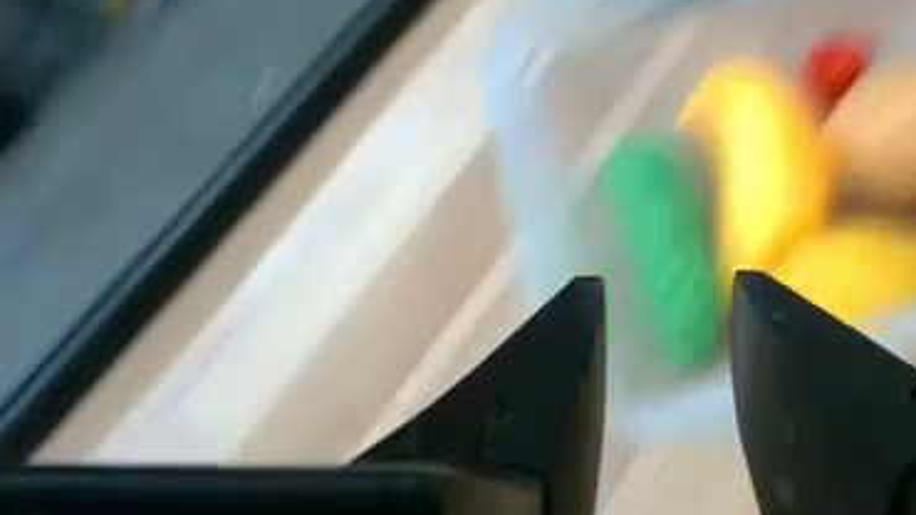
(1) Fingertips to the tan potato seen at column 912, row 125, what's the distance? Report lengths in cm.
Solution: 16.0 cm
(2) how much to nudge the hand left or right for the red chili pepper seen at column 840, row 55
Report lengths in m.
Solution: Right: 0.079 m
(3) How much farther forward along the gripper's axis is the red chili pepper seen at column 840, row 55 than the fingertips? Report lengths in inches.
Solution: 7.1 in
